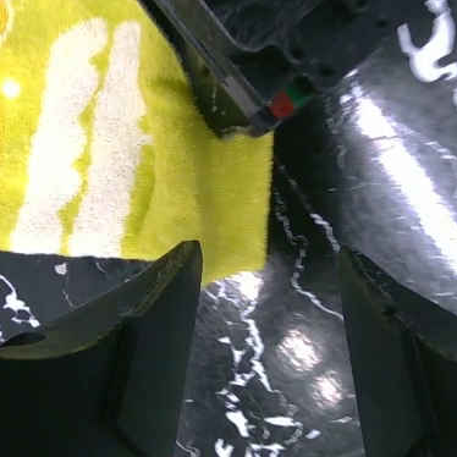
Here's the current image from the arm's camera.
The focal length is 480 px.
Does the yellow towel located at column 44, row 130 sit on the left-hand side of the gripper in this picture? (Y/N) Y.
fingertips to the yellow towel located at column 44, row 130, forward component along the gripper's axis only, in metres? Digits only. 0.066
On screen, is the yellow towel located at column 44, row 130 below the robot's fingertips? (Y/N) N.
